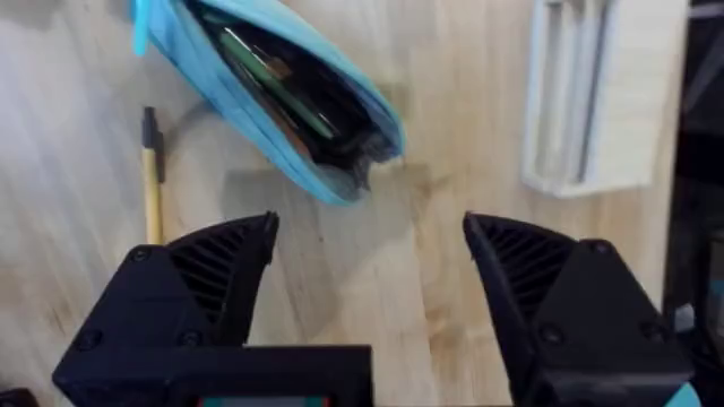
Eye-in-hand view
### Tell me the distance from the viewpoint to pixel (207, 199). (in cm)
about 37.2 cm

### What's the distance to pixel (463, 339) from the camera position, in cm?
about 47.9 cm

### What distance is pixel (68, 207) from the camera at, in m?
about 0.349 m

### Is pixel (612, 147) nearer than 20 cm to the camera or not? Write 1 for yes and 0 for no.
0

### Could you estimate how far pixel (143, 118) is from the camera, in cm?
about 33.9 cm

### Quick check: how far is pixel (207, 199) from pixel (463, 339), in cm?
about 32.1 cm

